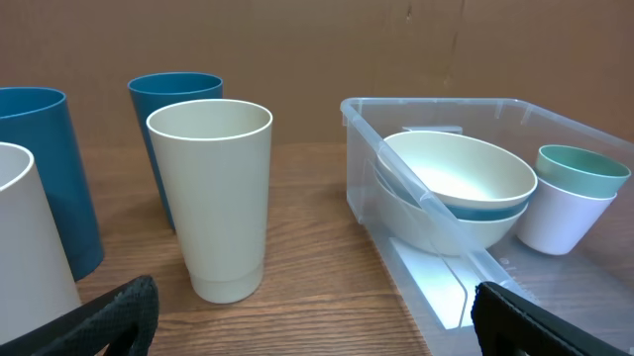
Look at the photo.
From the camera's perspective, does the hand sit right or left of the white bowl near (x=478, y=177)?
Left
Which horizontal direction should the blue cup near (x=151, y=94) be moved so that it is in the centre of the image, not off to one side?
Right
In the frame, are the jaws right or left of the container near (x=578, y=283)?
Left
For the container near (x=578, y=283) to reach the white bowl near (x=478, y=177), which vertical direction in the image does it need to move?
Up
